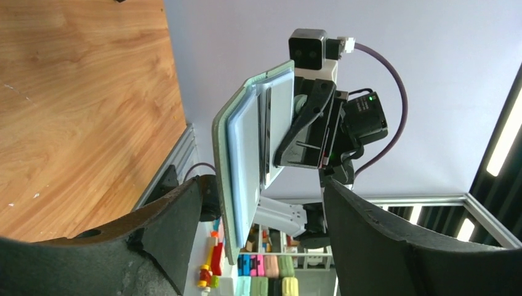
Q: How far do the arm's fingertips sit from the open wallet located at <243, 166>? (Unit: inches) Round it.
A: 1 inch
